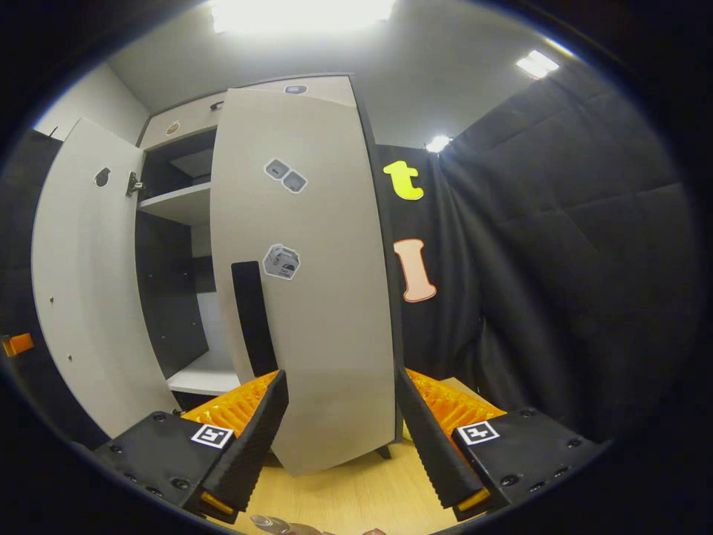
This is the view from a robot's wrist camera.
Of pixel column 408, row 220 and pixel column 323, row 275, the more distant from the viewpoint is pixel column 408, row 220.
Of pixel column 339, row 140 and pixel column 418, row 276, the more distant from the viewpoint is pixel column 418, row 276.
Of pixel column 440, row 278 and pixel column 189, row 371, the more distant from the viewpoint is pixel column 440, row 278.
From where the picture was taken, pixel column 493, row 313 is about 37.5 inches away.
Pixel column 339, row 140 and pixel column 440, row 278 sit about 36.3 inches from each other.
